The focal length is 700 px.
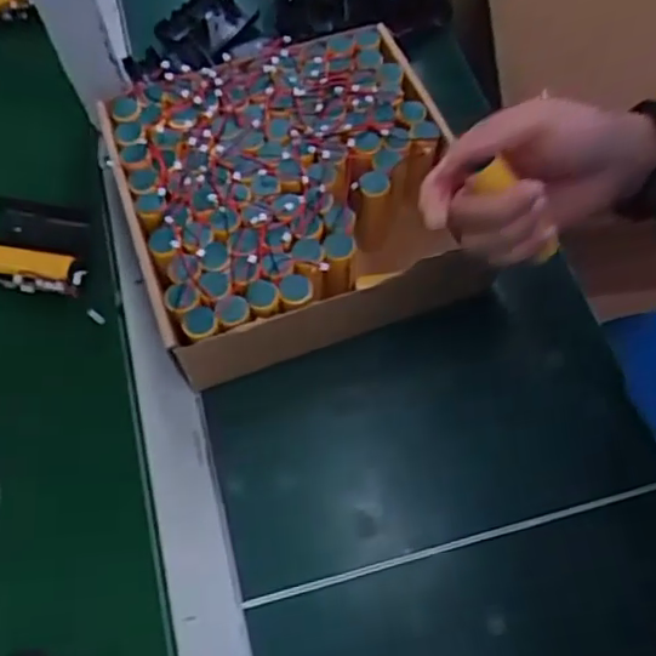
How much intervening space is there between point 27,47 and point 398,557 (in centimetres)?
58.1

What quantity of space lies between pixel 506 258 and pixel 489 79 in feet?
1.11

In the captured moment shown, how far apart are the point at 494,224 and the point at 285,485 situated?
21.8cm

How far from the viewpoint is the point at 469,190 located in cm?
37.9

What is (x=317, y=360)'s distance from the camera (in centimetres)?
50.9

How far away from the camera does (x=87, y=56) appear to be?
53.5cm

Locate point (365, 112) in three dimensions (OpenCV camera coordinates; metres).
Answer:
(0.028, -0.160, 0.517)

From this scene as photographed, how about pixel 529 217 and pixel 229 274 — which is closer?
pixel 529 217

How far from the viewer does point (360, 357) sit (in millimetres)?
510

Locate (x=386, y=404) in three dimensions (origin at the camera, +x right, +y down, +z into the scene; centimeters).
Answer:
(4.1, 5.4, 49.4)

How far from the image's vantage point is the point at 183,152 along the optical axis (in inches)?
19.92

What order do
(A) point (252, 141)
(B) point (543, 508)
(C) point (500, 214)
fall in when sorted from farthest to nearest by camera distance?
(A) point (252, 141) > (B) point (543, 508) > (C) point (500, 214)

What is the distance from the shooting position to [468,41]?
0.63 metres

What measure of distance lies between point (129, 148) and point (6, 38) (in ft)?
0.90

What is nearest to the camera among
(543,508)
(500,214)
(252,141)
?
(500,214)

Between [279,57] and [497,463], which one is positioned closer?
[497,463]

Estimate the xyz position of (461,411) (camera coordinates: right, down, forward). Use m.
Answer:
(0.093, 0.058, 0.487)

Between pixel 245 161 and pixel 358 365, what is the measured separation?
0.17 metres

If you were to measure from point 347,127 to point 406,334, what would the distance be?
0.514ft

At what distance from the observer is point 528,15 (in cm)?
62.4

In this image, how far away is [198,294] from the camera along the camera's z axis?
1.476 feet

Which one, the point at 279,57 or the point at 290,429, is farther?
the point at 279,57

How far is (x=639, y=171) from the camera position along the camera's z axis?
405mm
